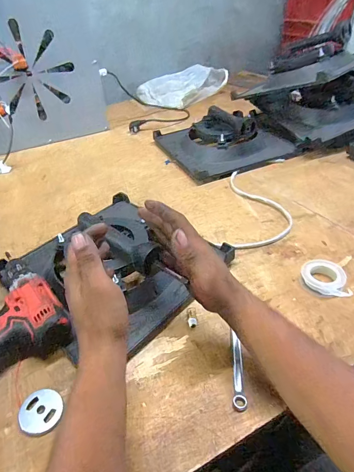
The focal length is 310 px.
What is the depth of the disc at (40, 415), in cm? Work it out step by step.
Edge pixels: (40, 389), (40, 435)
True span: about 5.5 cm
Span in pixels = 435 - 389 = 46 px
Distance = focal length * true span / span in pixels = 310 * 5.5 / 46 = 37.1 cm
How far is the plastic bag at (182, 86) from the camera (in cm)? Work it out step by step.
Edge pixels: (140, 100), (228, 71)
True span: about 36.1 cm
Span in pixels = sqrt((228 - 140)^2 + (100 - 71)^2) = 93 px
Distance = focal length * true span / span in pixels = 310 * 36.1 / 93 = 120.3 cm
